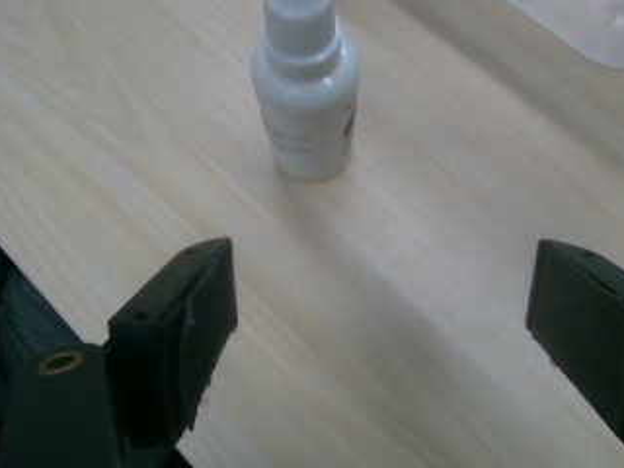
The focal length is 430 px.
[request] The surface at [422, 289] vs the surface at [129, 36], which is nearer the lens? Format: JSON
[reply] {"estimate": "surface at [422, 289]"}
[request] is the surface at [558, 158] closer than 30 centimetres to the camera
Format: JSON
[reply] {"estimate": true}
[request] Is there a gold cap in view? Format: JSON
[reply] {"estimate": false}
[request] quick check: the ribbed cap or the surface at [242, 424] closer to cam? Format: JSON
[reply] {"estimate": "ribbed cap"}
